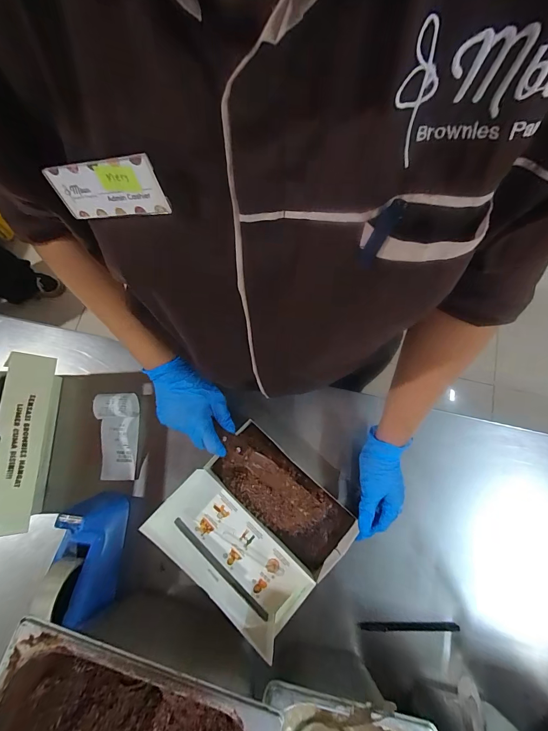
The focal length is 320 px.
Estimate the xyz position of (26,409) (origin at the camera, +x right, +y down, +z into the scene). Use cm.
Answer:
(-31.8, 5.8, 41.6)

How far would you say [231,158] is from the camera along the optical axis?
6.76 inches

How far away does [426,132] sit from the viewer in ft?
0.505

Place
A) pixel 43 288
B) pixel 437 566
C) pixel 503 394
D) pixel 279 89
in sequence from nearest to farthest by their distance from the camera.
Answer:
1. pixel 279 89
2. pixel 437 566
3. pixel 43 288
4. pixel 503 394

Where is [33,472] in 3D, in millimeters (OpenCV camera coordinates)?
(-309, 138, 415)

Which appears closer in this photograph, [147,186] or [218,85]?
[218,85]

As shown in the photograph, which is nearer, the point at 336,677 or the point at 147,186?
the point at 147,186

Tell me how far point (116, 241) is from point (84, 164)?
0.048 meters

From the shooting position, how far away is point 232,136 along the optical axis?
163 mm

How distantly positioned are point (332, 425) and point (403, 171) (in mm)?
427

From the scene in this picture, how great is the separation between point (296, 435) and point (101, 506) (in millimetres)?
317

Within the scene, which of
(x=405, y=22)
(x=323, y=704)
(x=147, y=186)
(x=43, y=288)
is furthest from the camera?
(x=43, y=288)

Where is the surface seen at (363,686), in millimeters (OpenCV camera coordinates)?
(118, 422, 422)

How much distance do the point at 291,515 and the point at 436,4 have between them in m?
0.504

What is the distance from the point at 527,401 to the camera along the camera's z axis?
168.9cm

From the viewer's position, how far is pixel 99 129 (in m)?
0.174

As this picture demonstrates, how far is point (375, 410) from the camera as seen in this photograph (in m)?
0.537

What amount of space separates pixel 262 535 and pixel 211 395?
21.0 cm

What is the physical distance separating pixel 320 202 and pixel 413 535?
506 mm

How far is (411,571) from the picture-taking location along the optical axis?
1.547 ft

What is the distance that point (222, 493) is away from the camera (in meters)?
0.471

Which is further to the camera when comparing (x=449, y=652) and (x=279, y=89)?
(x=449, y=652)

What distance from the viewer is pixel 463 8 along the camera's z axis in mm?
124
